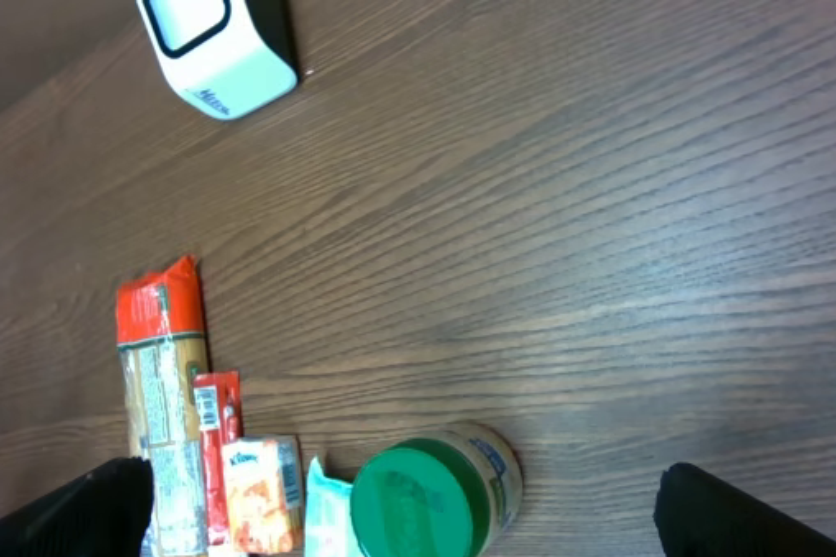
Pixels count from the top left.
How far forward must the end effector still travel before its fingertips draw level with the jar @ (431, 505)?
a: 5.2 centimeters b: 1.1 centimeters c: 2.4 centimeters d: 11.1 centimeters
d
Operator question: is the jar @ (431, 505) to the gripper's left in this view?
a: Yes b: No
b
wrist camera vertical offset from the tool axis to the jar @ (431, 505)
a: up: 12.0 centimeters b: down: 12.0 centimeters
b
